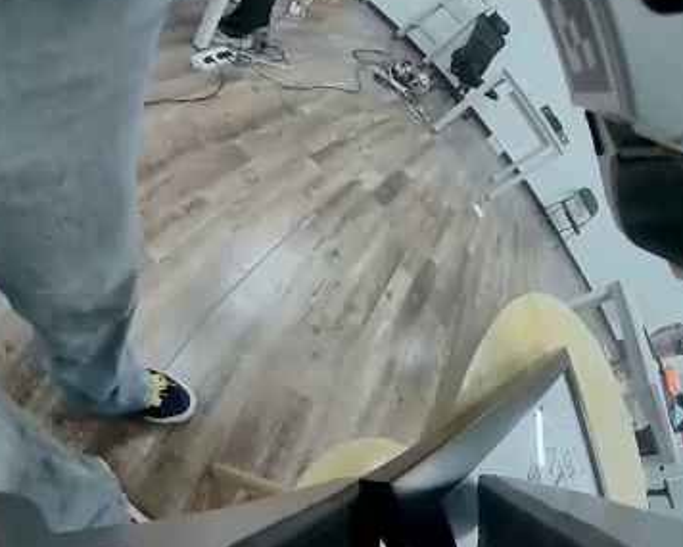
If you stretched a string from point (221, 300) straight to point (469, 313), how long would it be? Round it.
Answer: around 4 feet
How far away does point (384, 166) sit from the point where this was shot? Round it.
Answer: around 5 feet
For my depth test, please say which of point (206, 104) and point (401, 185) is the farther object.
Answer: point (401, 185)
